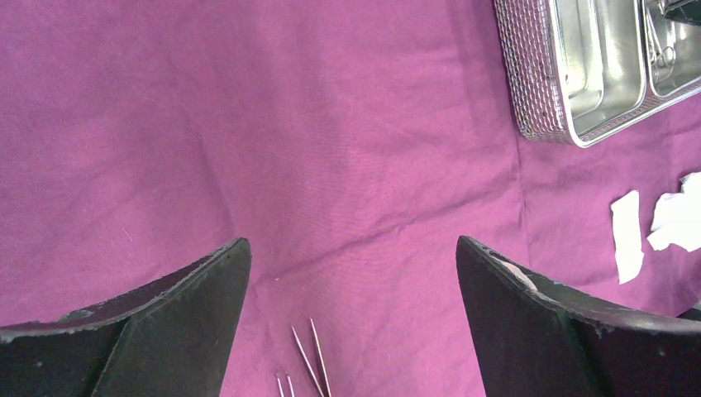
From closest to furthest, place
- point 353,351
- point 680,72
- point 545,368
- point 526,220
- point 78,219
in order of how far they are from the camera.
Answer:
point 545,368 < point 78,219 < point 353,351 < point 526,220 < point 680,72

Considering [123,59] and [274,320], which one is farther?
[274,320]

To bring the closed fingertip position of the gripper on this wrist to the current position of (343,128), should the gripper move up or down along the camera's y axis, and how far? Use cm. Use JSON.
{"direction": "up", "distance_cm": 8.0}

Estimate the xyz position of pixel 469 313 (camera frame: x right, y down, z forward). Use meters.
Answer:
(0.041, 0.041, 0.130)

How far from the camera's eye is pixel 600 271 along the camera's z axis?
0.495 m

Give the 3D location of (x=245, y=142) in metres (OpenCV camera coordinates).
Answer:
(-0.086, -0.044, 0.277)

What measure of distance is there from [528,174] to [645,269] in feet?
1.017

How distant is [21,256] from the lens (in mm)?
226

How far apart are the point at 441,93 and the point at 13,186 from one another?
1.110ft

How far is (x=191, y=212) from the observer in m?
0.266

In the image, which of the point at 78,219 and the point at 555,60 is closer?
the point at 78,219

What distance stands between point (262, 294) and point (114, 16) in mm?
224

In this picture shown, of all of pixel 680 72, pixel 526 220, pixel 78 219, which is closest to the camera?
pixel 78 219

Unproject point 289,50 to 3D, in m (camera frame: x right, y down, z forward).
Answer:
(-0.053, -0.119, 0.283)

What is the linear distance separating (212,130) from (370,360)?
256mm

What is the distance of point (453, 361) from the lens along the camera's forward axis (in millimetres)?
396

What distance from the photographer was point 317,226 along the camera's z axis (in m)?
0.310

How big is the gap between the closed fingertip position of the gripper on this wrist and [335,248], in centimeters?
17.3

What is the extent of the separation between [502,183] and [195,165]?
312mm

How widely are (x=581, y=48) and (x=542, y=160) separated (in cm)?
14.0

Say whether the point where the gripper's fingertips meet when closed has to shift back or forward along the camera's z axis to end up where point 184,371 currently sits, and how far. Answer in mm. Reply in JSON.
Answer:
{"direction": "back", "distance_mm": 58}

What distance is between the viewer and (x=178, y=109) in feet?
0.836

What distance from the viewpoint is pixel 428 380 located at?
0.384 m

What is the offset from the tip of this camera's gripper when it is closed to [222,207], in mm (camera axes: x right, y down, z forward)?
(-101, -13, 126)

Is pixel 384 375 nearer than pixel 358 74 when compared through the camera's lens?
No

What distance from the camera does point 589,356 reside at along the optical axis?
6.4cm

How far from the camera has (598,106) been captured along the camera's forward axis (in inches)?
17.38
